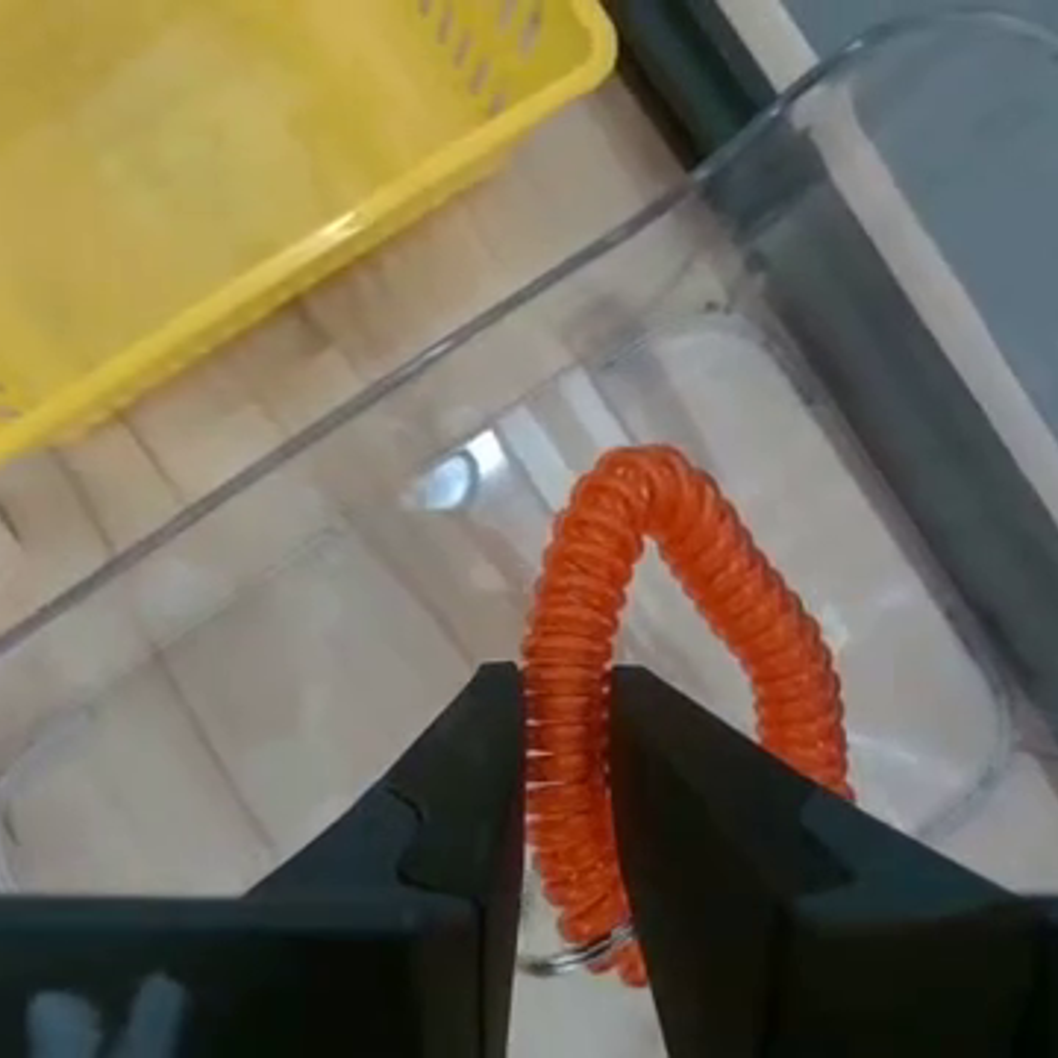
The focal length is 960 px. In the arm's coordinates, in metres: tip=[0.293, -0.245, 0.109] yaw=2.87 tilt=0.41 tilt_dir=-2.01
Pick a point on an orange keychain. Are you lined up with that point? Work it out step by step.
Orange keychain: pixel (571, 656)
Spot straight below the gripper: (570, 694)
Offset right in the image ≈ 0.001 m
Offset up in the image ≈ 0.004 m
Image right, in the arm's axes = (cos(yaw), sin(yaw)) = (cos(2.87), sin(2.87)) = (-0.963, 0.268)
Image up, in the arm's axes = (-sin(yaw), cos(yaw)) = (-0.268, -0.963)
Move = offset right · image right + offset up · image up = 0.001 · (-0.963, 0.268) + 0.004 · (-0.268, -0.963) = (-0.002, -0.004) m
Target = tip + move = (0.293, -0.245) + (-0.002, -0.004) = (0.291, -0.249) m
Distance to move = √((-0.002)² + (-0.004)²) = 0.004 m
Lined up (within 0.02 m)? 0.004 < 0.02, so yes
